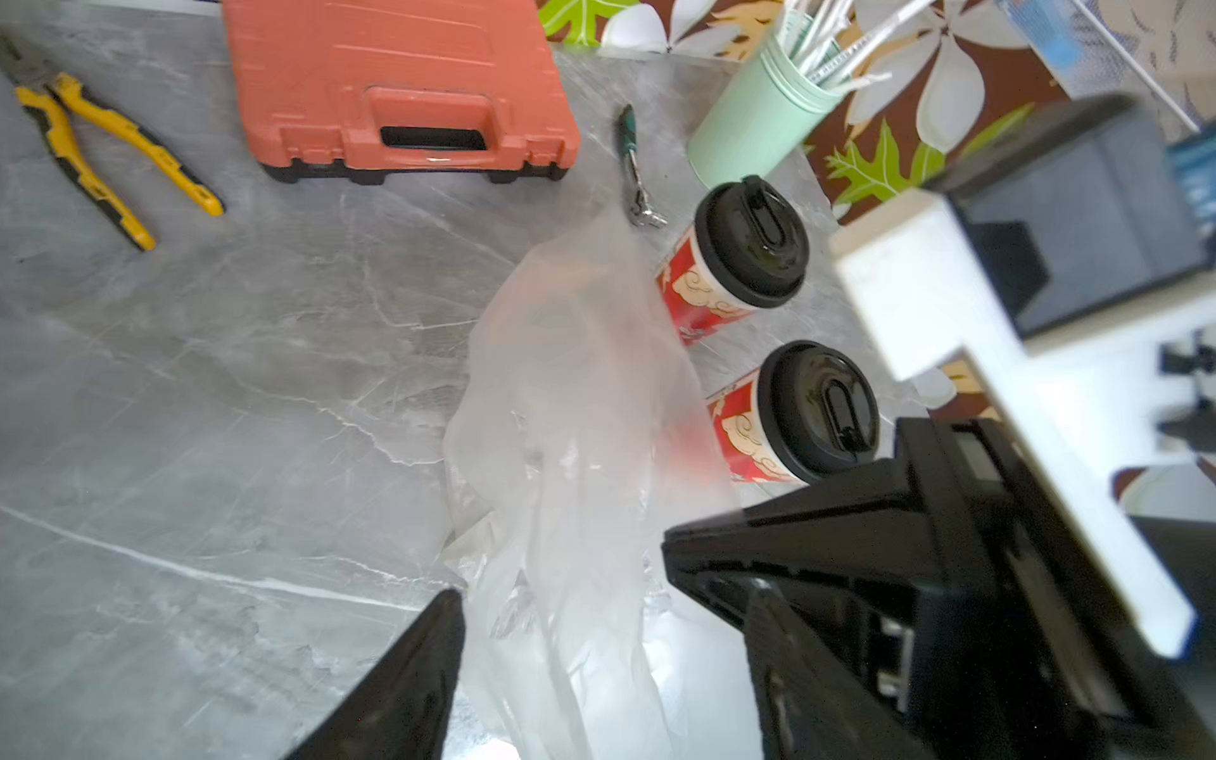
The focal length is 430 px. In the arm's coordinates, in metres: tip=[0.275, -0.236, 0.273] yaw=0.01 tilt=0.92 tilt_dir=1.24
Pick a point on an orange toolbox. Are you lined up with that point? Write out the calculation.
Orange toolbox: at (377, 88)
Spot straight below the gripper: (465, 576)
Gap right in the picture: about -0.115 m
Gap up in the picture: about 0.338 m
Picture right, in the arm's axes = (cos(yaw), sin(yaw)) = (cos(0.01), sin(0.01)) = (1.000, 0.010)
Picture up, in the arm's axes = (-sin(yaw), cos(yaw)) = (-0.010, 1.000)
Move = gap right * picture right + gap up * picture up = -0.115 * (1.000, 0.010) + 0.338 * (-0.010, 1.000) = (-0.118, 0.337) m
New position = tip + move = (0.275, -0.236) + (-0.118, 0.337) = (0.157, 0.101) m
Distance to move = sqrt((-0.118)^2 + 0.337^2) = 0.357 m
Lined up (within 0.02 m)? 0.357 >= 0.02, so no
